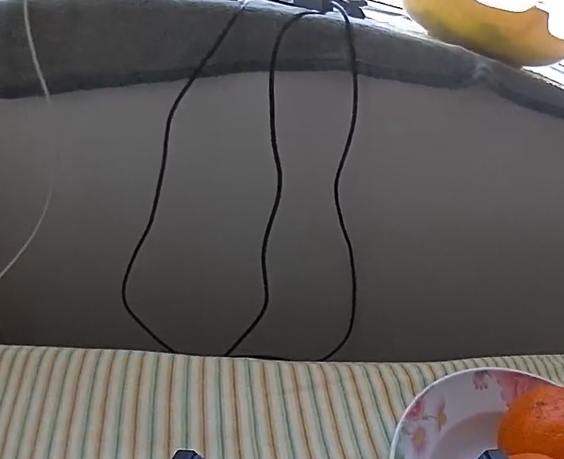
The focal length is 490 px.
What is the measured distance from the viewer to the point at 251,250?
0.42 metres

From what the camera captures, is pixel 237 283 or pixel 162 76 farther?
pixel 237 283

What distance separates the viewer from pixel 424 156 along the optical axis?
41.0cm

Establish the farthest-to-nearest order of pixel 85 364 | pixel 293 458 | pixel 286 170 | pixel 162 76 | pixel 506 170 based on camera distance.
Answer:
pixel 506 170 > pixel 286 170 > pixel 162 76 > pixel 85 364 > pixel 293 458

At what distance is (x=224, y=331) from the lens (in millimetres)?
465

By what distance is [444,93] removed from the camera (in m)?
0.38

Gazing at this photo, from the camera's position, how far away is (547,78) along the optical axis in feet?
1.51

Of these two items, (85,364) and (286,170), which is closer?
(85,364)

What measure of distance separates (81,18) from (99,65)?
0.04 meters

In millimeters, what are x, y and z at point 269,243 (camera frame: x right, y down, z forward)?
(-11, 12, 423)

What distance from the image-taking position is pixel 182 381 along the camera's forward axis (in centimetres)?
26.1

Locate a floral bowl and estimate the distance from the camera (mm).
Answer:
[418, 431], 223 mm

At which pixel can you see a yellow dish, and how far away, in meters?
(488, 25), 0.371 meters

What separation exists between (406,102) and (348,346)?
0.28 metres

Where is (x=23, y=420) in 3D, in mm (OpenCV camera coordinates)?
(-143, 94, 220)

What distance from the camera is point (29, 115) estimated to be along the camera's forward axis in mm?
354

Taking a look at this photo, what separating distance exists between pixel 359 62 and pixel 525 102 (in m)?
0.16

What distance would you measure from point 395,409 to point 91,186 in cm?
29.2

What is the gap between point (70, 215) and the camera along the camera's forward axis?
15.39 inches
